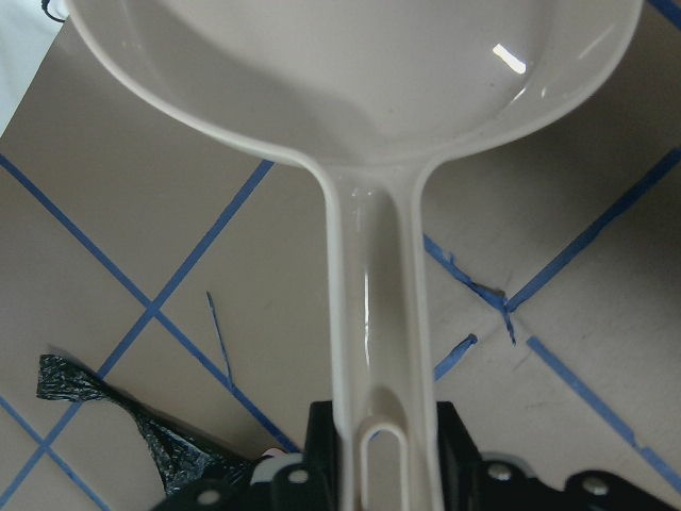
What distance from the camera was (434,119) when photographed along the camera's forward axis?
0.226 m

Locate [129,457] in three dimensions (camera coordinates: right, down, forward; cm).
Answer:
(-23.3, 21.8, 53.7)

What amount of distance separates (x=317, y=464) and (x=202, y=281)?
1.261 ft

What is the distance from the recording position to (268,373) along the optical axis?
47.8cm

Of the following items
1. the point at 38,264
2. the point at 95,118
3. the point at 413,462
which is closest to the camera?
the point at 413,462

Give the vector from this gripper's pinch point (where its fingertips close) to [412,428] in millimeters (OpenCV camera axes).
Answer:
(7, -10, -23)

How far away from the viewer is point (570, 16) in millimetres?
213

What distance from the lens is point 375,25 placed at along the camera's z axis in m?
0.223

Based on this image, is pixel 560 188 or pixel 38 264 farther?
pixel 38 264

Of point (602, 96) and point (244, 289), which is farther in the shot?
point (244, 289)

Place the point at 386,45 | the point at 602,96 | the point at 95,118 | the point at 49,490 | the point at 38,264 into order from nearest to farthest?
the point at 386,45
the point at 602,96
the point at 95,118
the point at 38,264
the point at 49,490

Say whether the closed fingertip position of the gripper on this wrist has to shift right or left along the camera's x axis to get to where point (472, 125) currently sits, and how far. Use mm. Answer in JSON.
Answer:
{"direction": "right", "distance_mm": 46}

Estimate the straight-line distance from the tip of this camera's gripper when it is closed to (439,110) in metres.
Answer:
0.145

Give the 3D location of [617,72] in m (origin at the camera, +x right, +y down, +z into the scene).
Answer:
(0.202, -0.136, 0.362)

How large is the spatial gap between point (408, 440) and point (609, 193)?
32.2 cm

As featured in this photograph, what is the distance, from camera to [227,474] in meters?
0.491

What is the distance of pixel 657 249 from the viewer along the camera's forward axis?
378mm

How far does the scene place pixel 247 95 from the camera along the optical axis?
218 millimetres

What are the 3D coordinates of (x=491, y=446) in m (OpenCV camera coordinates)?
(0.131, 0.168, 0.438)

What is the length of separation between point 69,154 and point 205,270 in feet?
0.590

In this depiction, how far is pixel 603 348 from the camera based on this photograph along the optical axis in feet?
1.315

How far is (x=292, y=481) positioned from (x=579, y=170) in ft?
1.160

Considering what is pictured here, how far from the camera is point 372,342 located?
0.152 metres

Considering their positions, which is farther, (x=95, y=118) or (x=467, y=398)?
(x=95, y=118)

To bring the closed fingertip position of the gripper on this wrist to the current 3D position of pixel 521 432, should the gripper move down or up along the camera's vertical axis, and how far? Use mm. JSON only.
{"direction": "down", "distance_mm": 95}

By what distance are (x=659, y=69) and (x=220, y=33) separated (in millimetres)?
316

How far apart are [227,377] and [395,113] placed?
0.351 meters
